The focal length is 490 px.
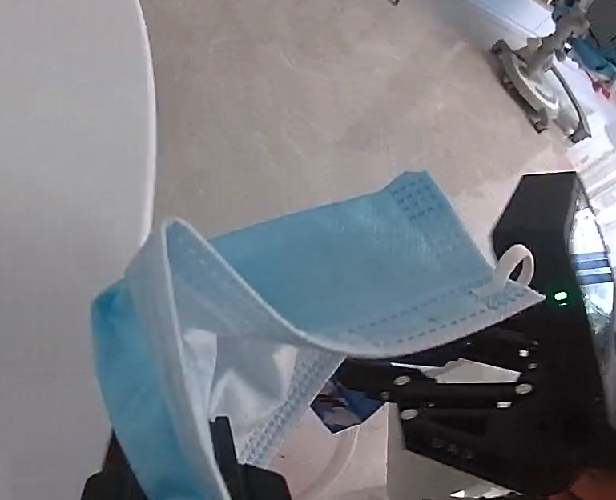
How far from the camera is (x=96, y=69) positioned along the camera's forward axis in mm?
281

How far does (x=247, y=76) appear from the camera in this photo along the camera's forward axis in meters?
1.422

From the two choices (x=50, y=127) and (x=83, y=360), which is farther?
(x=50, y=127)

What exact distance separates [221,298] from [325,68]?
1.644 metres

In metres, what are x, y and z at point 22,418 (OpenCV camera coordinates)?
(-0.126, 0.075, 0.184)

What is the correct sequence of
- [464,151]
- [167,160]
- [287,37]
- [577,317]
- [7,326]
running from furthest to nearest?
[464,151], [287,37], [167,160], [7,326], [577,317]

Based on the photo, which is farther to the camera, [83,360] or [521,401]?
[83,360]

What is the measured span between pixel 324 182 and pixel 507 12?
7.209 feet

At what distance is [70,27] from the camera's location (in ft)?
0.940

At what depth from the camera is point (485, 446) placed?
6.78 inches

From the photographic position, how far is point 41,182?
0.768 ft

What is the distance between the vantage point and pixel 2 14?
0.269 metres

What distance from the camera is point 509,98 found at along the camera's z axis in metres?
2.245

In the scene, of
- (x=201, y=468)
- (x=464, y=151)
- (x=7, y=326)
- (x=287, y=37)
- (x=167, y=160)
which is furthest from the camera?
(x=464, y=151)

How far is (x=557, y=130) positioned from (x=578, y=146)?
0.202 meters

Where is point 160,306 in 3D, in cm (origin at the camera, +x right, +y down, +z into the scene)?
(-2.6, 1.0, 8.4)

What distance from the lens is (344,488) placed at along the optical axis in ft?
3.452

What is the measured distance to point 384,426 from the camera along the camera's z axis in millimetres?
1172

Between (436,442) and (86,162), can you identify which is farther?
(86,162)

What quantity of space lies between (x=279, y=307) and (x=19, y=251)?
0.174 metres

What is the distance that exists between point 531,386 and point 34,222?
0.241 m

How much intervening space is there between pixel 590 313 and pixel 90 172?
245 millimetres

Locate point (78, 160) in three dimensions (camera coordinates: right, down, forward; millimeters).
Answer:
(-123, -53, 249)
